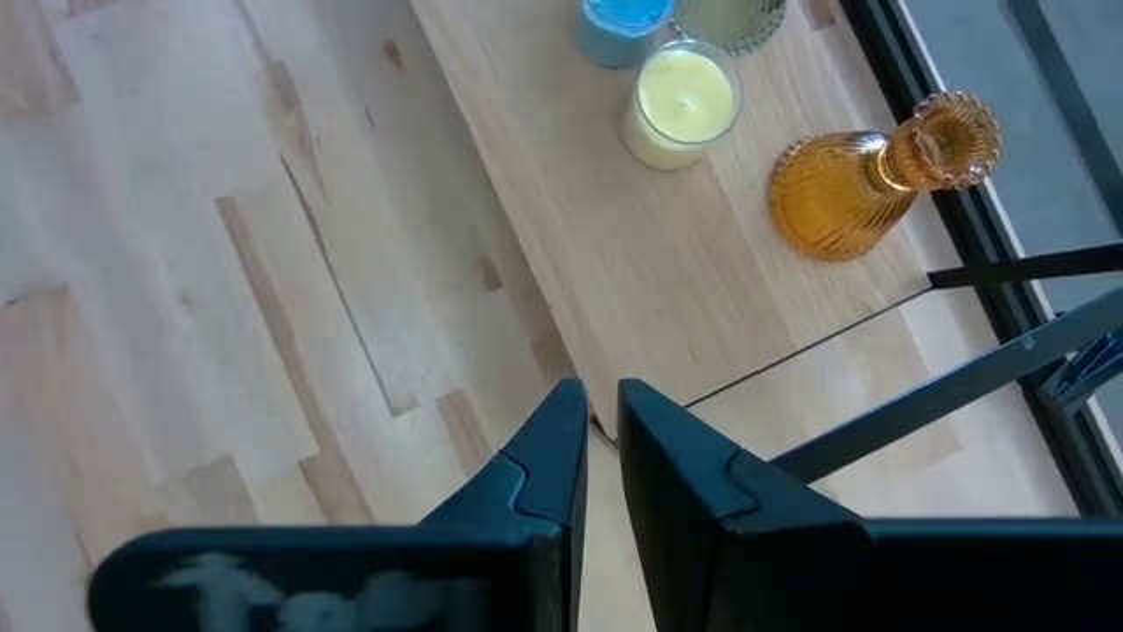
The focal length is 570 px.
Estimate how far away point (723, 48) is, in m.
0.304
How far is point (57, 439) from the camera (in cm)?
30.7
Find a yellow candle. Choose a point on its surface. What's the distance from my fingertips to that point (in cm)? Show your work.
Where the fingertips would meet: at (613, 408), depth ≈ 10.9 cm
Yellow candle: at (685, 107), depth ≈ 26.6 cm
Forward = object depth − fingertip depth = 26.6 − 10.9 = 15.7 cm
Right of the fingertips ≈ 4.9 cm
Down from the fingertips ≈ -11.3 cm
Straight-line distance = √(forward² + right² + down²) = √(15.7² + 4.9² + (-11.3)²) = 20.0 cm
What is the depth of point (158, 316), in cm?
31.6
